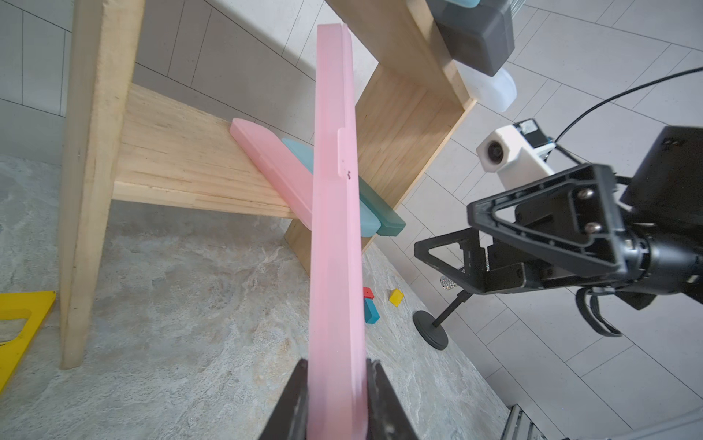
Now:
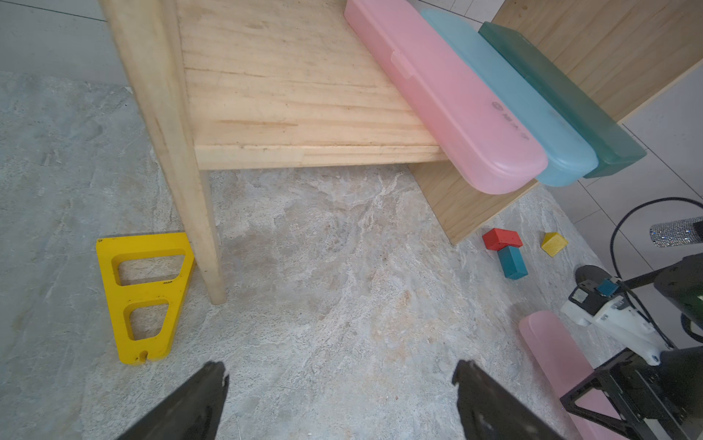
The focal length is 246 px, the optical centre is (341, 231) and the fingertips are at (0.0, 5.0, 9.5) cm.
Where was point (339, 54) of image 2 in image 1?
[223, 151]
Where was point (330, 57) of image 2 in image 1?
[217, 151]
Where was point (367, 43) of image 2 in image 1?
[243, 148]
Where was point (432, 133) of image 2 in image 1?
[285, 200]
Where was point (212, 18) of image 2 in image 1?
[129, 115]
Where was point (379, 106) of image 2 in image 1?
[250, 182]
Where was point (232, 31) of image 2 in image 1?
[144, 125]
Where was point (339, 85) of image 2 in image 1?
[223, 167]
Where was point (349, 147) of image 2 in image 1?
[228, 199]
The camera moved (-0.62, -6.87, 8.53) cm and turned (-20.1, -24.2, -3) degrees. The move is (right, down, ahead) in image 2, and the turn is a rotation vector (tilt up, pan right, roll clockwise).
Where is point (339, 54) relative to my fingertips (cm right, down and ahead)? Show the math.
Match in image 1: (223, 151)
Lens distortion: small
Without the rotation = (223, 151) rotated by (20.1, 24.2, 3) degrees = (332, 49)
Disparity in x = 332 - 339 = -7 px, too small to triangulate
Depth ≈ 18.8 cm
Right of the camera ≈ -0.2 cm
Down from the camera ≈ -12.6 cm
From the fingertips = (right, down, depth) - fingertips = (-0.2, -12.6, 18.8) - (0.0, 5.0, 9.5) = (-0.2, -17.6, 9.3) cm
Between the fingers? no
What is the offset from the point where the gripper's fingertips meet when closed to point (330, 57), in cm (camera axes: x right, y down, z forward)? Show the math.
Match in image 1: (217, 151)
Lens distortion: small
Without the rotation = (217, 151) rotated by (20.1, 24.2, 3) degrees = (326, 50)
Disparity in y = 50 - 57 = -7 px, too small to triangulate
Depth ≈ 18.3 cm
Right of the camera ≈ -0.8 cm
Down from the camera ≈ -12.1 cm
From the fingertips = (right, down, depth) - fingertips = (-0.8, -12.1, 18.3) - (0.0, 5.0, 9.5) = (-0.8, -17.1, 8.8) cm
Between the fingers? no
